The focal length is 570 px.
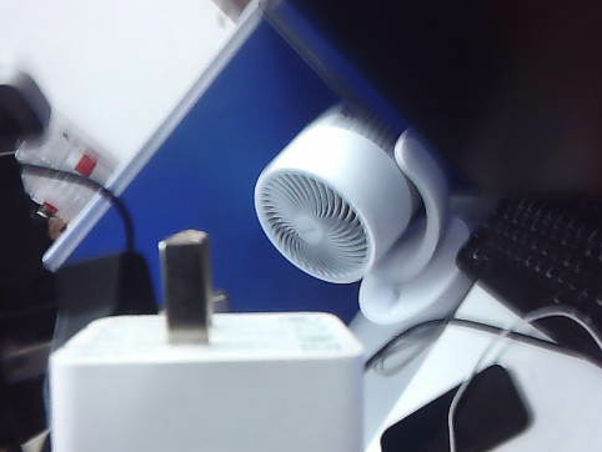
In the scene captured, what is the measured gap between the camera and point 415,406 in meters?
0.594

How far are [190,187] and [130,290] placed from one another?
575mm

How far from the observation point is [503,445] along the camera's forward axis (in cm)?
51.0

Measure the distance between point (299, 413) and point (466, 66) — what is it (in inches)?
14.55

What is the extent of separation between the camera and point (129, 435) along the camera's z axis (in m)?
0.074

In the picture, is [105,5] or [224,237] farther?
[105,5]

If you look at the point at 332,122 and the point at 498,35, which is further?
the point at 332,122

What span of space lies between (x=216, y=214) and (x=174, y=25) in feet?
3.397

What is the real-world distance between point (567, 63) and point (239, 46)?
1.704 feet

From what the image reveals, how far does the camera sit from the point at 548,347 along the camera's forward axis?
546 mm

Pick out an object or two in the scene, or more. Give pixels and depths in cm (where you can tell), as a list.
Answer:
- black phone (481, 420): 53.4 cm
- white fan (337, 211): 67.8 cm
- thin white Type-C charging cable (452, 420)

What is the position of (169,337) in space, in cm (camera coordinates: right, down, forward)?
(-2.0, 1.7, 8.3)

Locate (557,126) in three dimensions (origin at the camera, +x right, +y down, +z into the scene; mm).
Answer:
(170, -66, 390)

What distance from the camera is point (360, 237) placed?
0.678 metres

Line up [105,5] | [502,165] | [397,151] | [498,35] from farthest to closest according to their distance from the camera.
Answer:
[105,5] > [397,151] > [502,165] > [498,35]

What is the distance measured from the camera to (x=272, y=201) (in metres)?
0.719

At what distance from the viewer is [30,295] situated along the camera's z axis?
0.650 ft

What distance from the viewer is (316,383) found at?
0.078 meters
